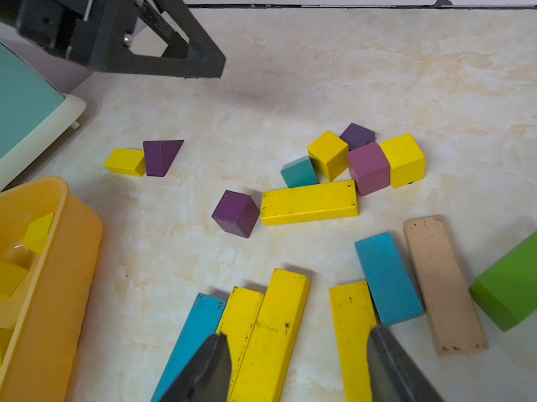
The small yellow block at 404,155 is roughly 0.029 metres across.
